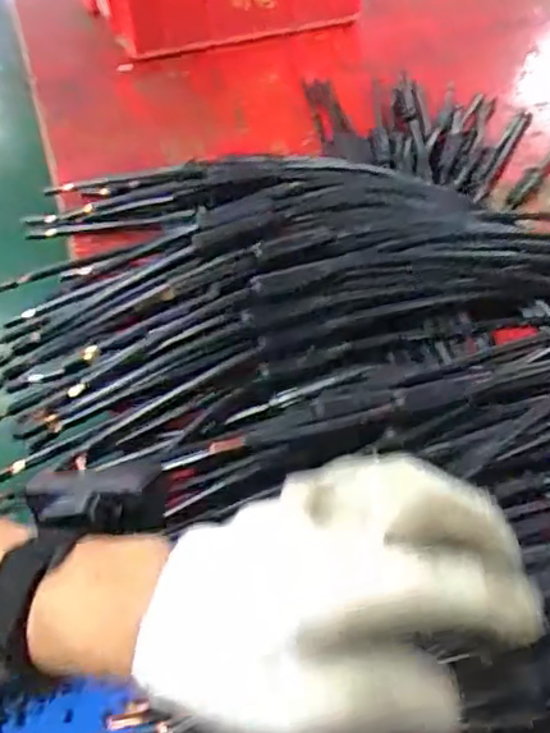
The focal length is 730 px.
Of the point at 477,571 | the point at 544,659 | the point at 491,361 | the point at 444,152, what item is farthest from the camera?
the point at 444,152

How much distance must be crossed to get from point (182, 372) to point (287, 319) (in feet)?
0.293

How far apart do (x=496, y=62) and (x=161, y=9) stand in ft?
2.009

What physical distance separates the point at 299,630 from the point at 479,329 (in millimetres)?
370

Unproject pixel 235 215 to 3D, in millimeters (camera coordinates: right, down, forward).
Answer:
(-35, -145, 684)

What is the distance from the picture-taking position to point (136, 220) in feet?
2.478

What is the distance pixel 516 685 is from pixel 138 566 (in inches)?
8.55

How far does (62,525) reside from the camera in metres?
0.390

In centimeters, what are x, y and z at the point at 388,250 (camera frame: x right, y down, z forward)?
(10.0, -10.4, 62.3)

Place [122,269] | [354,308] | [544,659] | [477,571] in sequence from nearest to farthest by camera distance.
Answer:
1. [477,571]
2. [544,659]
3. [354,308]
4. [122,269]

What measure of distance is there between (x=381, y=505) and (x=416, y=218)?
1.337 feet

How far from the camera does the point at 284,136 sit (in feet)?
2.952

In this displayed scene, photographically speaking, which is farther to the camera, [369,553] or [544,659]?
[544,659]

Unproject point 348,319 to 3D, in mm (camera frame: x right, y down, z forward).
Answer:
(61, -41, 583)

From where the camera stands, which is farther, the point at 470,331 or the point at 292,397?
the point at 470,331

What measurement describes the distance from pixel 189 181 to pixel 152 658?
1.711ft

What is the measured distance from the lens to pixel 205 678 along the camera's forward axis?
12.50 inches

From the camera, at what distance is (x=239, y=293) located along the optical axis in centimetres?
56.9

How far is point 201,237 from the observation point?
2.178 feet

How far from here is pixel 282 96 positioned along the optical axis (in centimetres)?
96.5

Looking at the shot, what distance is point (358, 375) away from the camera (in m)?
0.547

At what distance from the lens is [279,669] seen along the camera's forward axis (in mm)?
308
